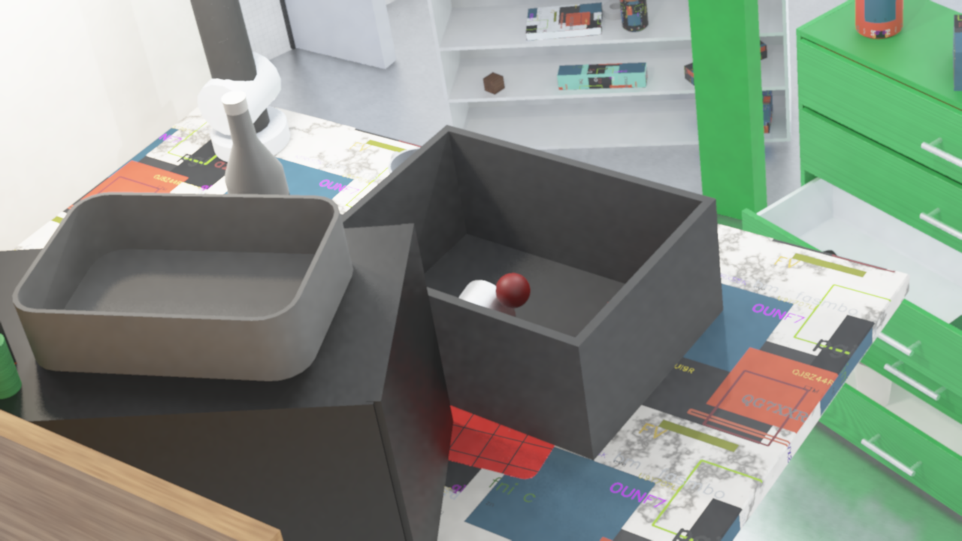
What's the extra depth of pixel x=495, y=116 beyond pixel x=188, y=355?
2.62 meters

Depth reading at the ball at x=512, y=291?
2.06 meters

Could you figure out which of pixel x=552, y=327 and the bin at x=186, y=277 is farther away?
pixel x=552, y=327

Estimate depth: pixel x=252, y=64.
2.50 meters

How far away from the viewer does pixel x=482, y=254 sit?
2.29 meters

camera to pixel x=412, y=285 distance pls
1.83 meters

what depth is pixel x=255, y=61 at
2.52 meters

